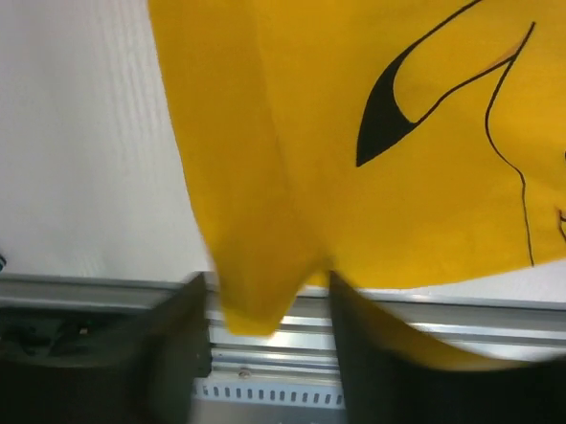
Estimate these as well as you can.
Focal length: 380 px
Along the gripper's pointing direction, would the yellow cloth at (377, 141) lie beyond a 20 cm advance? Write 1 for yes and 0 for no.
0
